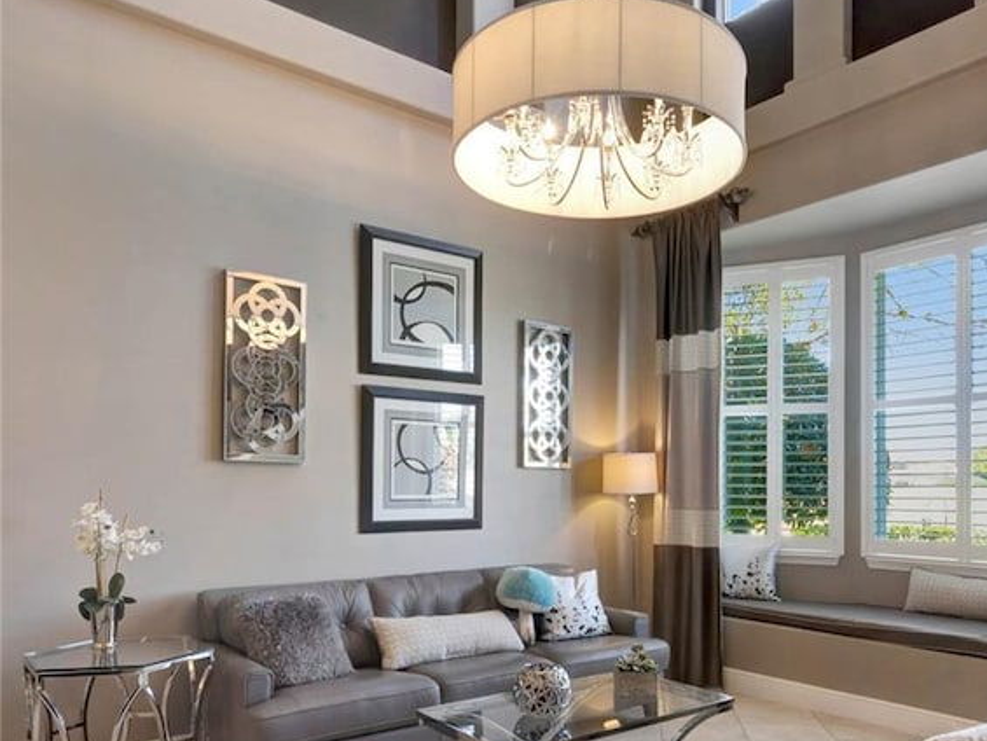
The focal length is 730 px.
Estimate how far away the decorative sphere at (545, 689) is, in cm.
254.9
